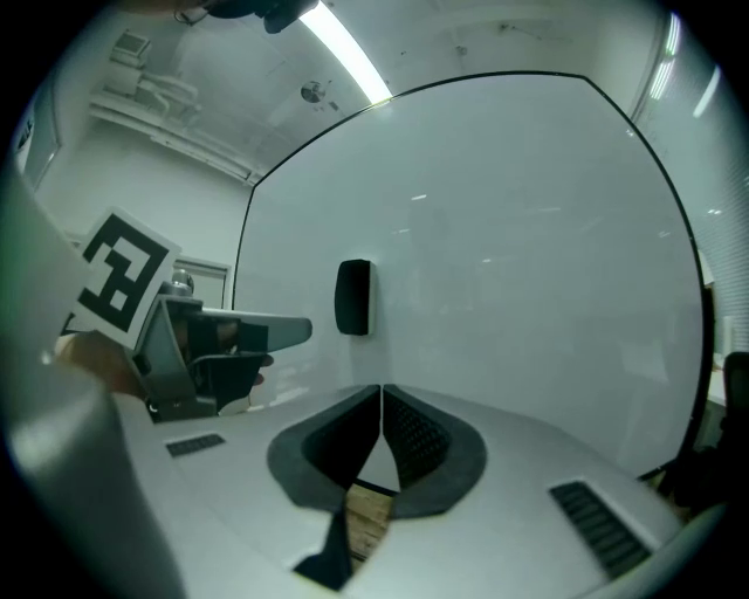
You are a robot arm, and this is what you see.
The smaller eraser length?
~10.8 centimetres
